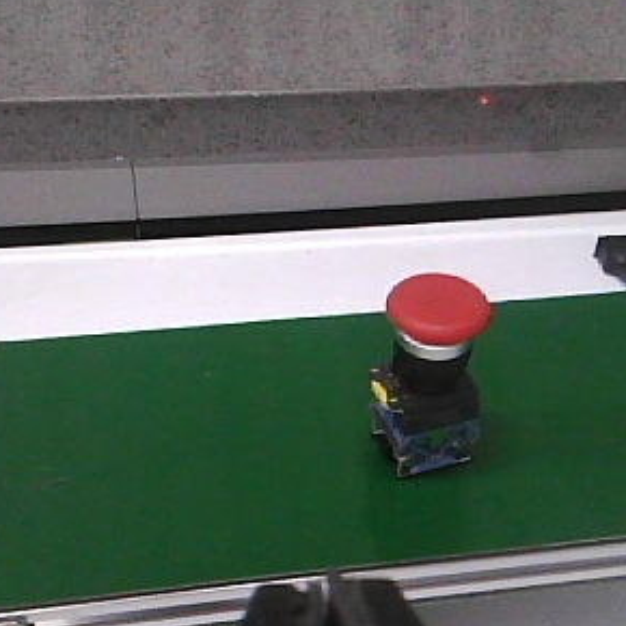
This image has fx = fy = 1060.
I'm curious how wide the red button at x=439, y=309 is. 3.7 cm
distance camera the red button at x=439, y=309 37.3 cm
